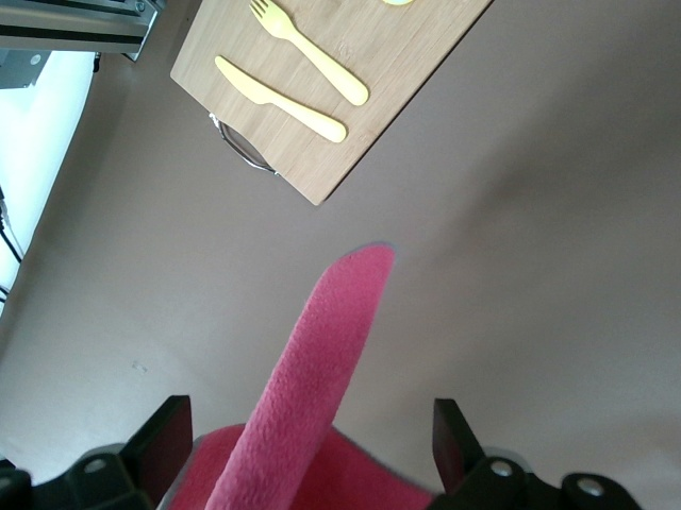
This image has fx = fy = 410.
tool tip to the crimson-pink cloth near (x=292, y=462): 1 inch
